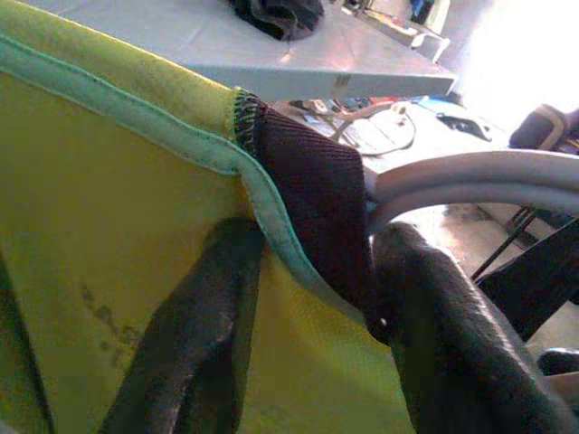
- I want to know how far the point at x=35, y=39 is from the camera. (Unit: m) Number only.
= 0.09
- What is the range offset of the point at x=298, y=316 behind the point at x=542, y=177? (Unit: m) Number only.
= 0.03
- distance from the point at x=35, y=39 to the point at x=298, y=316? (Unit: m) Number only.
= 0.09
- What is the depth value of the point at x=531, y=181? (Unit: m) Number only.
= 0.07
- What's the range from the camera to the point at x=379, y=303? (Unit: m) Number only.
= 0.08
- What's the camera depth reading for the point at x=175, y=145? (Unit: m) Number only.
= 0.09
